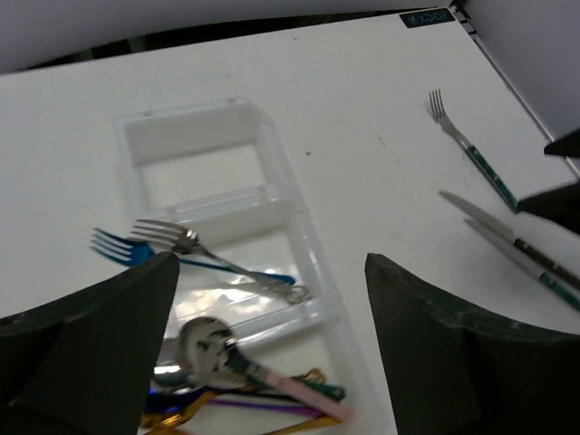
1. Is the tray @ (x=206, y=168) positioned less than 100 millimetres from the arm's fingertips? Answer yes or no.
No.
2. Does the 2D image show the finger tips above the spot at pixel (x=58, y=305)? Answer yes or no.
Yes.
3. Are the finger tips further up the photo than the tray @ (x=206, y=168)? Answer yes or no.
No.
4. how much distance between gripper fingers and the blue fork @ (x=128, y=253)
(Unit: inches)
Around 7.5 inches.
